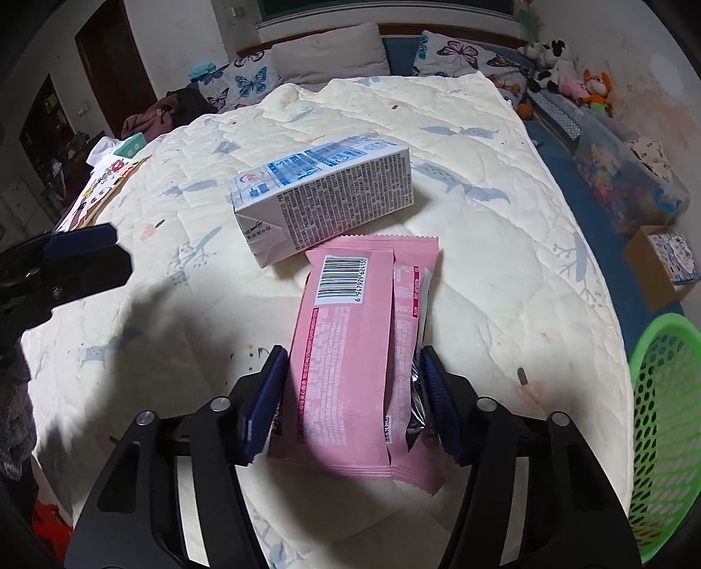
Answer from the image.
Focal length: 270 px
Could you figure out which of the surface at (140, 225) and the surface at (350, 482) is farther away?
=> The surface at (140, 225)
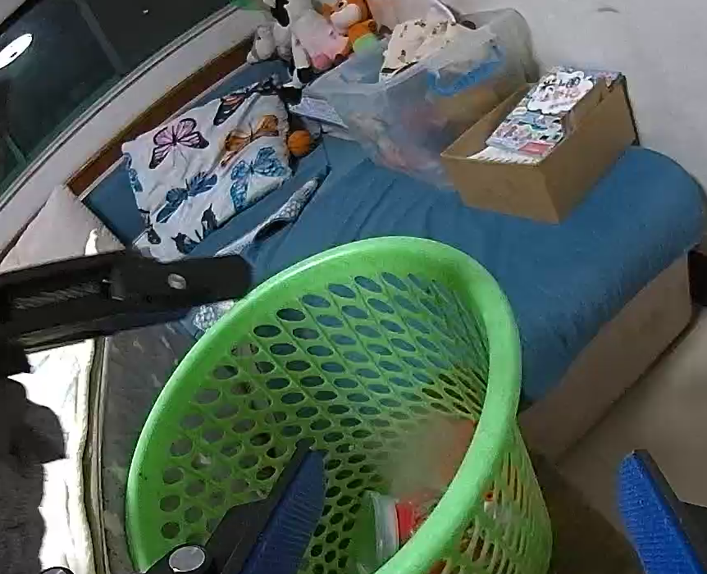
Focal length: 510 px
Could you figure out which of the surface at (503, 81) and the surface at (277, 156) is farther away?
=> The surface at (277, 156)
